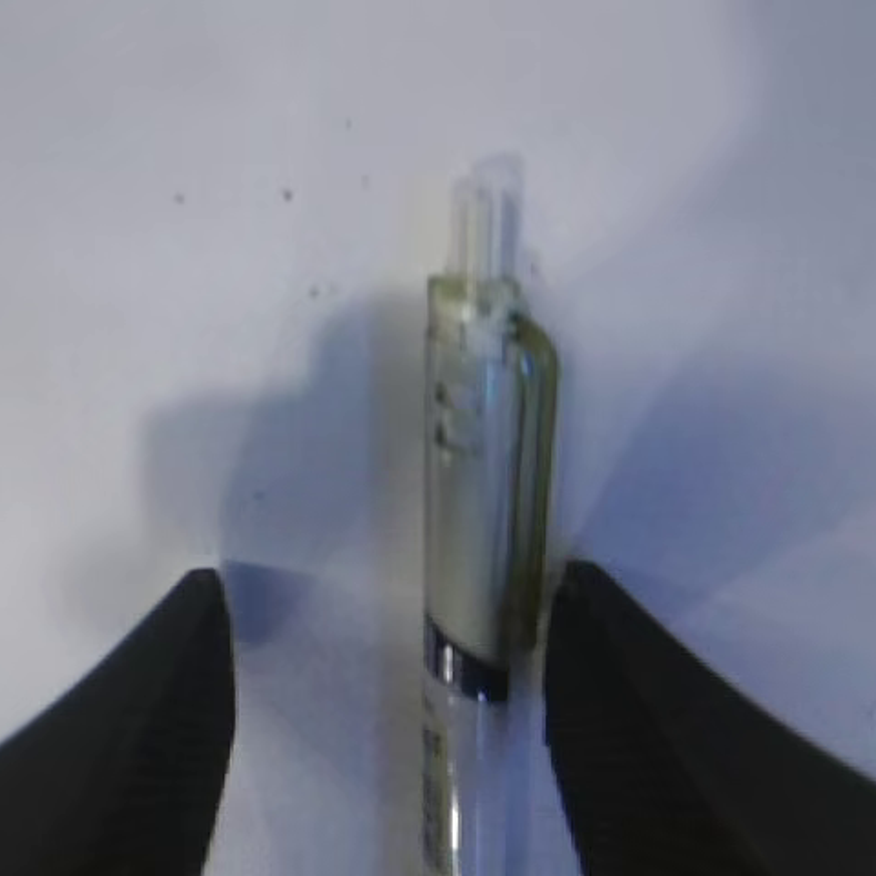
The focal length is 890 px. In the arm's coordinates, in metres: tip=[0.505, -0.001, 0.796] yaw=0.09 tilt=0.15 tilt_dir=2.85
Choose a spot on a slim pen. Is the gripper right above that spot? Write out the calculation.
Slim pen: at (484, 550)
Going straight down, the gripper lands at: (385, 586)
Error right in the image ~ 0.013 m
Error up in the image ~ 0.011 m
Image right, in the arm's axes = (cos(yaw), sin(yaw)) = (cos(0.09), sin(0.09)) = (0.996, 0.090)
Image up, in the arm's axes = (-sin(yaw), cos(yaw)) = (-0.090, 0.996)
Move = error right * image right + error up * image up = 0.013 * (0.996, 0.090) + 0.011 * (-0.090, 0.996) = (0.012, 0.012) m
Target = tip + move = (0.505, -0.001) + (0.012, 0.012) = (0.517, 0.011) m
Length of the move = sqrt(0.012**2 + 0.012**2) = 0.017 m
Lined up (within 0.02 m)? 0.017 < 0.02, so yes
